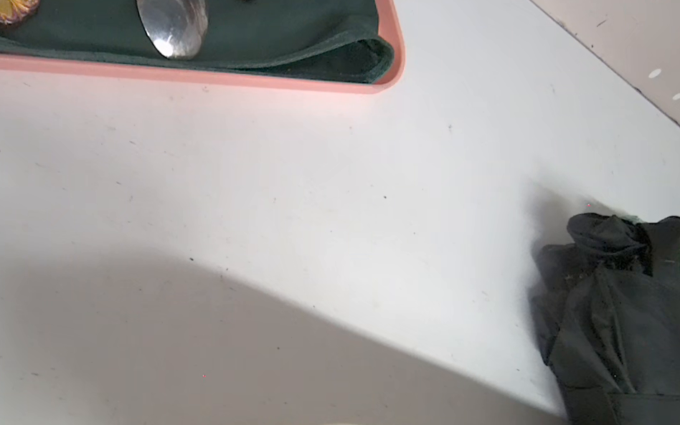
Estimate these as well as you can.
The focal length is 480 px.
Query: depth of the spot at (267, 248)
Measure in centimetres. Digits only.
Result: 23.6
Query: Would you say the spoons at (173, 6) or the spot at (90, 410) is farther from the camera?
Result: spoons at (173, 6)
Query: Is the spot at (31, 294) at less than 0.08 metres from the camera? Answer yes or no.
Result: no
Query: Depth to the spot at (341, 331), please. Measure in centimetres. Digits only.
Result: 25.3
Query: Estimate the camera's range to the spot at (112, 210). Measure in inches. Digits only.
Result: 7.4
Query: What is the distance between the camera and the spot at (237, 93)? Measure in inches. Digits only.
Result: 9.9
